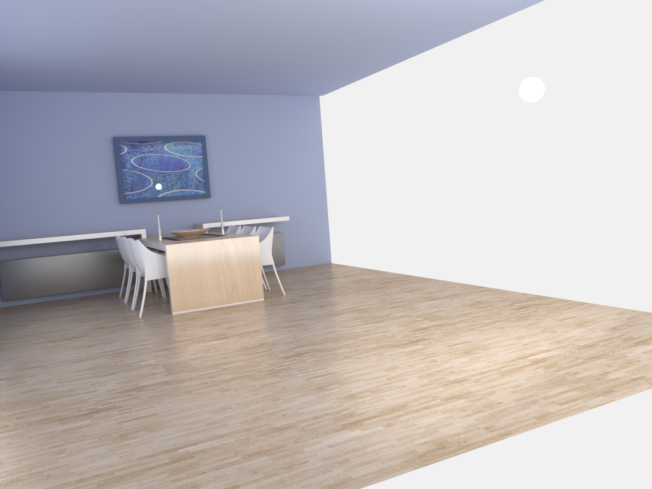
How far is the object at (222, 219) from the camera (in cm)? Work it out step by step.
Edges: (220, 206), (223, 234)
Physical size ≈ 34.9 cm
Size in the image = √((223 - 220)² + (234 - 206)²) = 28 px
Focal length ≈ 560 px
Depth = focal length · physical size / size in the image = 560 · 34.9 / 28 = 698.0 cm
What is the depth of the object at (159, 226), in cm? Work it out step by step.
Edges: (158, 212), (160, 240)
Physical size ≈ 32.8 cm
Size in the image = √((160 - 158)² + (240 - 212)²) = 28 px
Depth = focal length · physical size / size in the image = 560 · 32.8 / 28 = 656.0 cm
